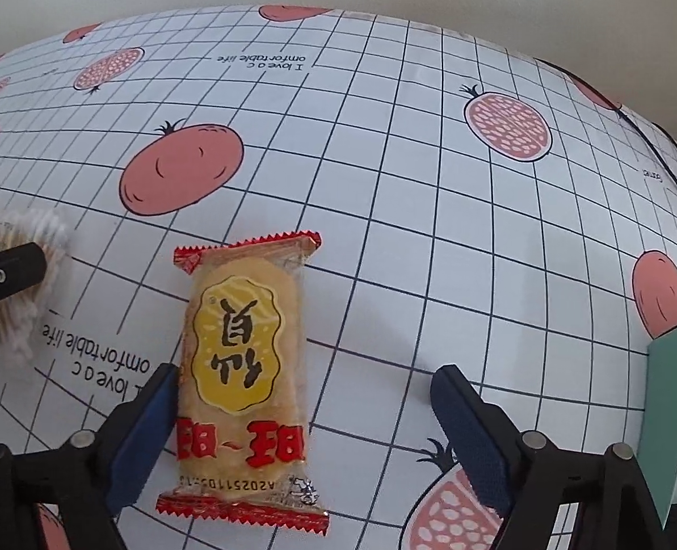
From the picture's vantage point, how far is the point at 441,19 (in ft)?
0.94

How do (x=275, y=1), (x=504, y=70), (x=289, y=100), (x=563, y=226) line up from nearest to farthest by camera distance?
(x=563, y=226) < (x=289, y=100) < (x=504, y=70) < (x=275, y=1)

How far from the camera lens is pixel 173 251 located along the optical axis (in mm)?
140

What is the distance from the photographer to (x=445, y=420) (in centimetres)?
10.3

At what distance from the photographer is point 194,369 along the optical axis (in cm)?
9.7

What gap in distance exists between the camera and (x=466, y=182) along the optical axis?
0.531ft

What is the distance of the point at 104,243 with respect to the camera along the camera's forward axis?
140mm

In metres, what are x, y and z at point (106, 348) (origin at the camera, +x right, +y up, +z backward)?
(-0.095, -0.031, -0.119)

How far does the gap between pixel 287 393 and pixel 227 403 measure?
0.059 ft

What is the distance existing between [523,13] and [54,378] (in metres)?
0.47

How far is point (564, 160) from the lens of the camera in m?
0.18

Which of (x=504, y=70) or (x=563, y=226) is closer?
(x=563, y=226)

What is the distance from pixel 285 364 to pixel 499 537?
0.244 ft

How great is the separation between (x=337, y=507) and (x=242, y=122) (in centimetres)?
18.8

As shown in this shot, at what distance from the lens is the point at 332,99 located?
186 mm

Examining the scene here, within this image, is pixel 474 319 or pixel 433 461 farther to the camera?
pixel 474 319

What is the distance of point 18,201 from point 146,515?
0.669 ft

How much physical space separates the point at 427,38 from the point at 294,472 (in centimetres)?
29.3

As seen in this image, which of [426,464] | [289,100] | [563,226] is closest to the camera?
[426,464]

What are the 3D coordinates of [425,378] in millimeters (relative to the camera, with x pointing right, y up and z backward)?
(32, -38, -122)

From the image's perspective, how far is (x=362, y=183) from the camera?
0.519 ft

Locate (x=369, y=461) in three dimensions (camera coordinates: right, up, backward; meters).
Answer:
(0.012, -0.064, -0.108)

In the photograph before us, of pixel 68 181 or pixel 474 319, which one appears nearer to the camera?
pixel 474 319
